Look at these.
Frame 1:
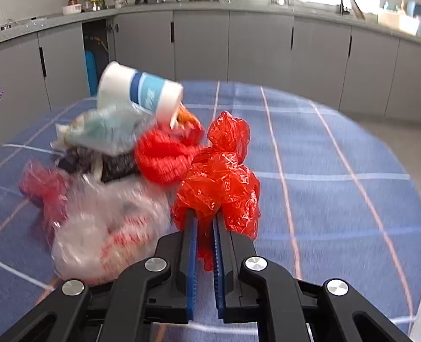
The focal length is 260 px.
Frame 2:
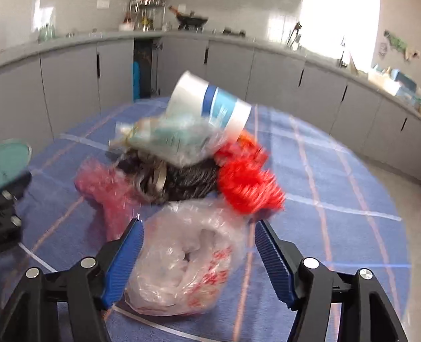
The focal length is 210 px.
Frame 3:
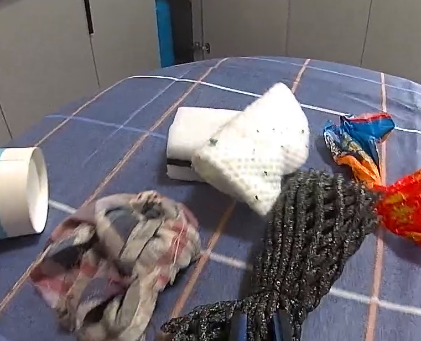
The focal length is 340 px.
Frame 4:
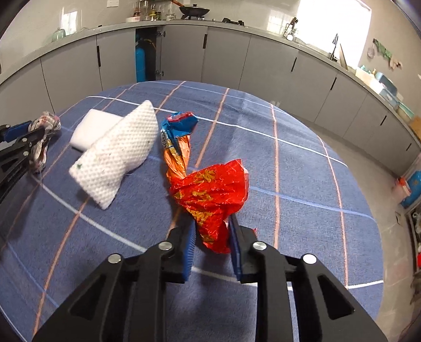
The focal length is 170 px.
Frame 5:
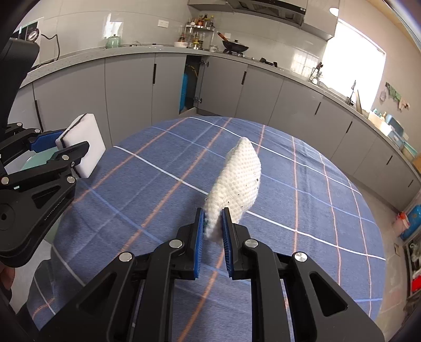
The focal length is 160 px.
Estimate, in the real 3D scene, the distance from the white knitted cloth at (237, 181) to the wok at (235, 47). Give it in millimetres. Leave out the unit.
1875
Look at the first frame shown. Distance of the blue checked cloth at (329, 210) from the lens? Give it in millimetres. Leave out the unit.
239
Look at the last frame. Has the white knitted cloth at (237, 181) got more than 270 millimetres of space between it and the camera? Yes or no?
No
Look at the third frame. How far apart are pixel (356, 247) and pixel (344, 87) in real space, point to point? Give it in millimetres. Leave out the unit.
231
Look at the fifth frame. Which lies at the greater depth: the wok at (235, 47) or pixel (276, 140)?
wok at (235, 47)
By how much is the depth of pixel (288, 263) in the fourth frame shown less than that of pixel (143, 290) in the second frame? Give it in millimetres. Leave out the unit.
31
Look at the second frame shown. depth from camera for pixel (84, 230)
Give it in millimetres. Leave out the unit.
159
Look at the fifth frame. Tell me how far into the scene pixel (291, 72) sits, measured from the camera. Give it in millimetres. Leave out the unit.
1573
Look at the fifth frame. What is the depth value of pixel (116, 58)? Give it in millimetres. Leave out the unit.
571
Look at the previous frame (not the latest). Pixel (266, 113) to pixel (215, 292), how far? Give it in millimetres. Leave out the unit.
263
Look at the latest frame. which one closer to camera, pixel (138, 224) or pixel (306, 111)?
pixel (138, 224)
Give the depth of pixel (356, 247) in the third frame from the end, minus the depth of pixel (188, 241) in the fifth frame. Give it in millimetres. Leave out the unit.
63
